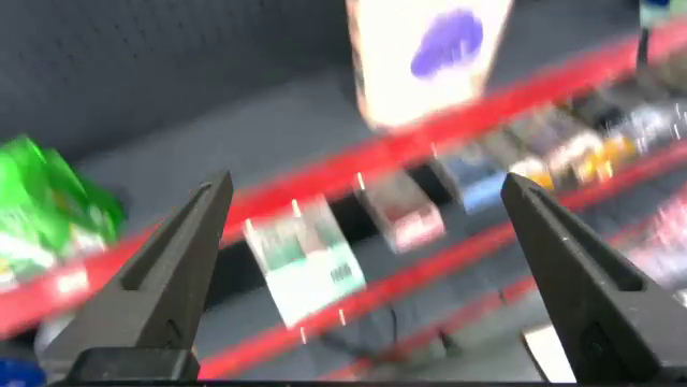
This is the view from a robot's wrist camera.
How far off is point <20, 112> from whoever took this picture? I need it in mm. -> approx. 499 millimetres
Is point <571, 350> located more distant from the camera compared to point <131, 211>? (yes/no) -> no
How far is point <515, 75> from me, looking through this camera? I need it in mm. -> approx. 412 millimetres
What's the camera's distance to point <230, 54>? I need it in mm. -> approx. 525 millimetres
